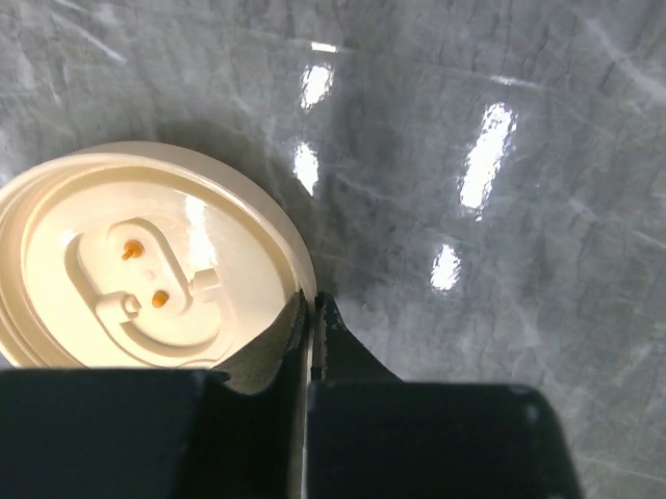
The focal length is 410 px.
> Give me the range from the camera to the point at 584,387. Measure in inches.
Roughly 6.3in from the viewpoint.
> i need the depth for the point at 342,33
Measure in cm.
The point at 342,33 sits about 11.5cm away.
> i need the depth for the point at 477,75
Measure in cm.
About 11.5cm from the camera.
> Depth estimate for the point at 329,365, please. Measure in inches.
I'd estimate 3.2in.
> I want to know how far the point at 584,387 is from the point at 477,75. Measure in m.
That's roughly 0.128m.
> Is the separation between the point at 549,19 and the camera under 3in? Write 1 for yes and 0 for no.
0
